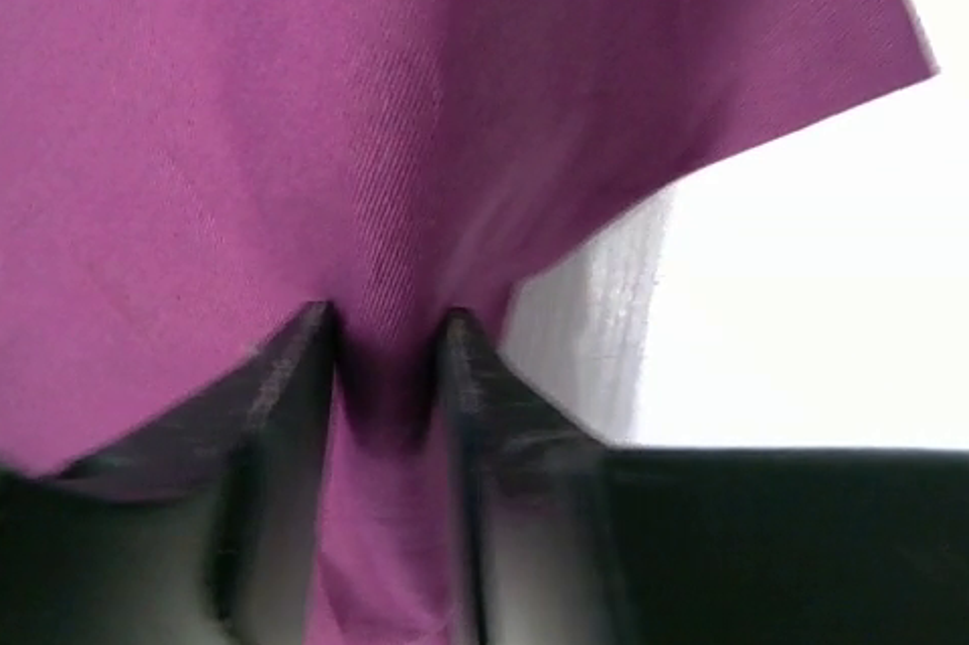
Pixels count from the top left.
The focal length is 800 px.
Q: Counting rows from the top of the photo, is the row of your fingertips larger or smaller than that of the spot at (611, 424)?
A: smaller
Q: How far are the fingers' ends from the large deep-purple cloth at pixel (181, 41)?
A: 6.6 centimetres
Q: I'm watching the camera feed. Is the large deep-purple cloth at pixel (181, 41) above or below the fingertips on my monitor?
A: above
